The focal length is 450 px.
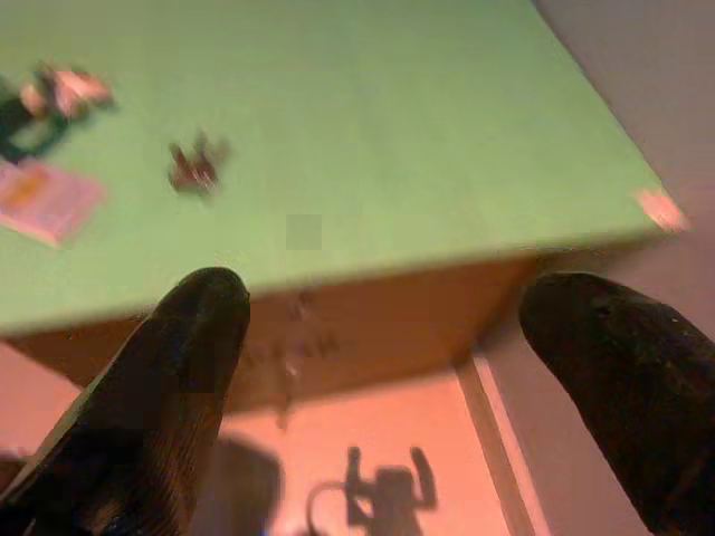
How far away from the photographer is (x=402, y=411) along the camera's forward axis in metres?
0.768

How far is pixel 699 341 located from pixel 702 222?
315 mm

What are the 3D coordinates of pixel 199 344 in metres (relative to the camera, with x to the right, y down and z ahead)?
(-0.025, 0.013, 0.071)

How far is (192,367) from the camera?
68 millimetres

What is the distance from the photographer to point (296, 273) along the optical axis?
0.912 feet

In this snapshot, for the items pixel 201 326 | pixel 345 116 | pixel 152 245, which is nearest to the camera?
pixel 201 326

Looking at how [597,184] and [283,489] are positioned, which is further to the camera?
[283,489]

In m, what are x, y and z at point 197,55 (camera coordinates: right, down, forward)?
(-0.135, -0.176, 0.383)

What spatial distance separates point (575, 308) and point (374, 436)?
71.8 cm

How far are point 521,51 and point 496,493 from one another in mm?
627

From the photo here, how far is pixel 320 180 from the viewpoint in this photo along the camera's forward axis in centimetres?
31.1

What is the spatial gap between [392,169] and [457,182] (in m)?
0.046

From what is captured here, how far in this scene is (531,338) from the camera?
0.331ft

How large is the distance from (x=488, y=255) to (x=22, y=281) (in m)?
0.291

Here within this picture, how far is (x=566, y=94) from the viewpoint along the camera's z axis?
14.26 inches

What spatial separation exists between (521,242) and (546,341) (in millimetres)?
219

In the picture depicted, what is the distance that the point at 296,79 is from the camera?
368mm

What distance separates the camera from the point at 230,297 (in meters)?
0.088

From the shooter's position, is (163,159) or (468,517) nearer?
(163,159)

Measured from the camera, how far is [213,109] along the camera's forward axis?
346 mm

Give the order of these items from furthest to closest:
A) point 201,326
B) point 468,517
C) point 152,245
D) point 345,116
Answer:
point 468,517, point 345,116, point 152,245, point 201,326

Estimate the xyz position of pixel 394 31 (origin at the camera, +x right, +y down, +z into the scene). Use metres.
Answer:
(0.034, -0.208, 0.405)

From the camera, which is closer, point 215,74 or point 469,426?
point 215,74
